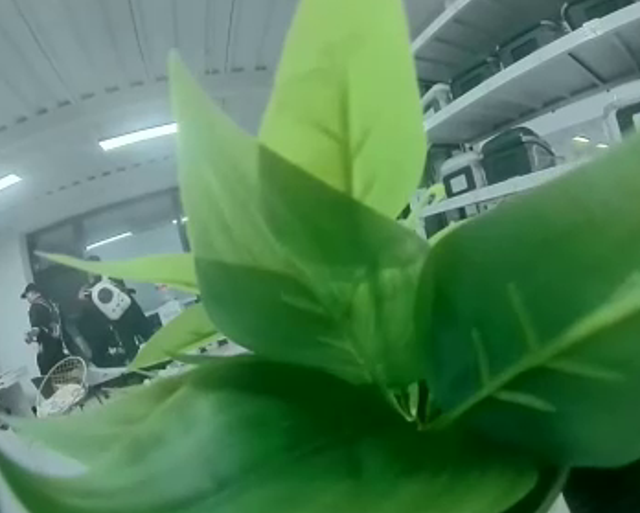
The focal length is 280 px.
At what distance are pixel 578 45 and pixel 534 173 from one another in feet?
1.57

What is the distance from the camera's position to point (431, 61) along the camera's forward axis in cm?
131.6

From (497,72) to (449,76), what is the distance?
65.7cm

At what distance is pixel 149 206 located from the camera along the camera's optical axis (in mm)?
4276

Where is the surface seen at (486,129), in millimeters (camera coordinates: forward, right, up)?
(1396, 952, 797)

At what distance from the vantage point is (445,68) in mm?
1395

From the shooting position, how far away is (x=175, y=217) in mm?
4390

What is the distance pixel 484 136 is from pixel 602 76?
84.1 centimetres

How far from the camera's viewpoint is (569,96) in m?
0.92

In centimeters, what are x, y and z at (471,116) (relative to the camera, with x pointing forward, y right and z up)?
(115.7, 70.4, 71.4)

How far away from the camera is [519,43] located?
0.77 meters

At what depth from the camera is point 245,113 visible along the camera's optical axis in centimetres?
332.5

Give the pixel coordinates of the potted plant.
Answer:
[365,366]

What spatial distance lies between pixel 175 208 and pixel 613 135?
198.27 inches

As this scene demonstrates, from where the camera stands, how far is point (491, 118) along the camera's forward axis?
1218 mm

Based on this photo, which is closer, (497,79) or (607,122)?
(607,122)
